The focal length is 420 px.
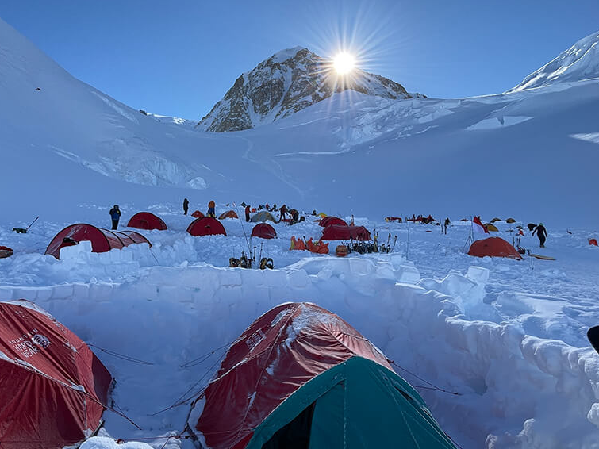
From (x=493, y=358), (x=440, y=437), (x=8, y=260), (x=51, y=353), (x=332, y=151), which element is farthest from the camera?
(x=332, y=151)

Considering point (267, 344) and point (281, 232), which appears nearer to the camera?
point (267, 344)

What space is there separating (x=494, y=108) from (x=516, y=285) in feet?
167

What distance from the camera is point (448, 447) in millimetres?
3413

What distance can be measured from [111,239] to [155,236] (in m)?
3.95

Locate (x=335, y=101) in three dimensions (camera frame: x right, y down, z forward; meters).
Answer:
(5.13, -19.16, 67.02)

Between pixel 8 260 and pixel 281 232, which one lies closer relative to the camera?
pixel 8 260

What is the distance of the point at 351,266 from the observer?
306 inches

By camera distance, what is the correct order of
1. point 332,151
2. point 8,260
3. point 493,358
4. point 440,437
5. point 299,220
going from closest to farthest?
point 440,437
point 493,358
point 8,260
point 299,220
point 332,151

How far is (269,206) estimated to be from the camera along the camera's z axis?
31738 millimetres

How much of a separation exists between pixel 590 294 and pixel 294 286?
599cm

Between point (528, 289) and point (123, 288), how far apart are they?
7.89 meters

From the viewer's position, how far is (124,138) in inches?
1401

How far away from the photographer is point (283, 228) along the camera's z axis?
68.8ft

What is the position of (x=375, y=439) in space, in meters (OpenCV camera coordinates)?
(0.57, 1.69, 3.32)

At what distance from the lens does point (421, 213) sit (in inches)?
1307

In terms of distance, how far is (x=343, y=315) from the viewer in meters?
6.70

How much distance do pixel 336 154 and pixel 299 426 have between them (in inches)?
1825

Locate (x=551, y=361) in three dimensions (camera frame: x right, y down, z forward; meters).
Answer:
(2.39, 1.32, 4.32)

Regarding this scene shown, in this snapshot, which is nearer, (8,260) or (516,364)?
(516,364)

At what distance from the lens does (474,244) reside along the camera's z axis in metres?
15.1

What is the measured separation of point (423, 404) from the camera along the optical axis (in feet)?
12.2

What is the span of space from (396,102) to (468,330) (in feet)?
199
